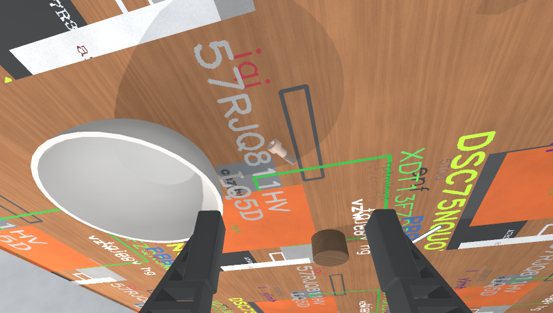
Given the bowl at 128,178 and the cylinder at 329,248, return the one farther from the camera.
cylinder

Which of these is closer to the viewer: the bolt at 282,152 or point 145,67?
point 145,67

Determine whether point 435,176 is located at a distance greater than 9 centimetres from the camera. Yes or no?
Yes.

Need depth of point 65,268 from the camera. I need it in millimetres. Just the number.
326

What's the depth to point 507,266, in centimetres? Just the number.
30.5

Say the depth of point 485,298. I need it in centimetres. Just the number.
38.5

